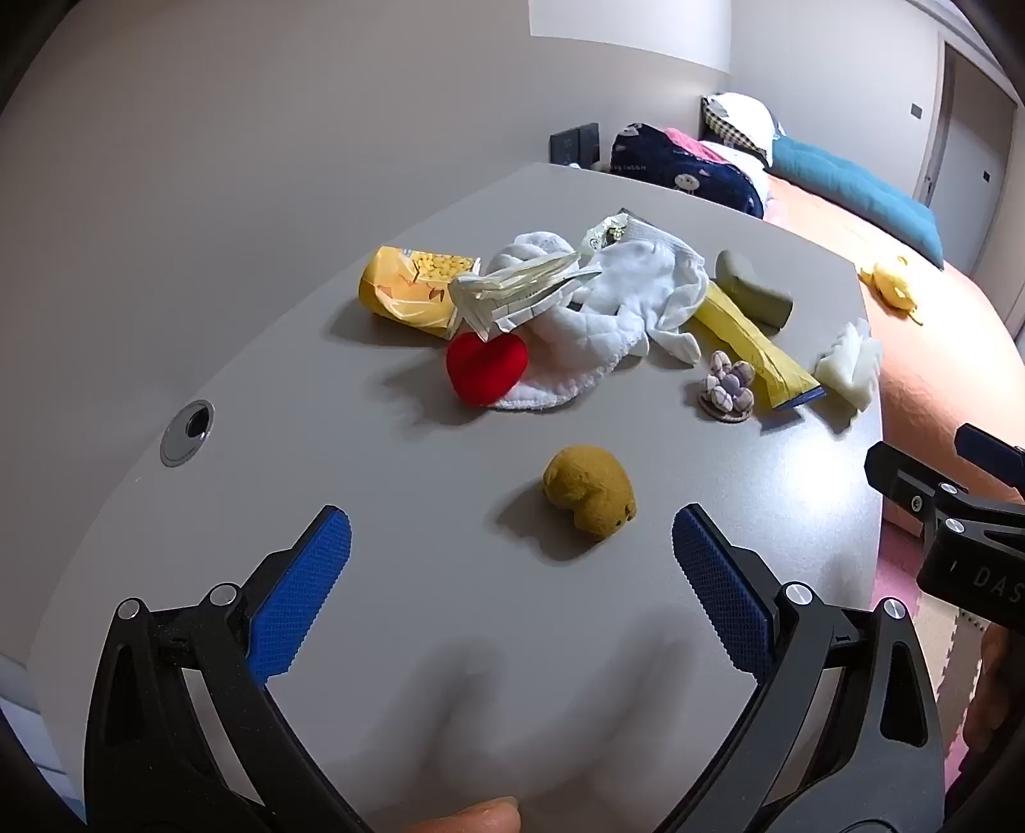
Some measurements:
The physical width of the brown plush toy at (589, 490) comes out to 1.8 inches.
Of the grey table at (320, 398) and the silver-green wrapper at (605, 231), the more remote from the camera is the silver-green wrapper.
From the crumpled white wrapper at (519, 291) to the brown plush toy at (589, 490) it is 4.4 inches.
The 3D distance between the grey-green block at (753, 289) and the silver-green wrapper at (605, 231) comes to 5.3 inches.
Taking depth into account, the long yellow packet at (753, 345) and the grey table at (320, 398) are 11.7 inches apart.
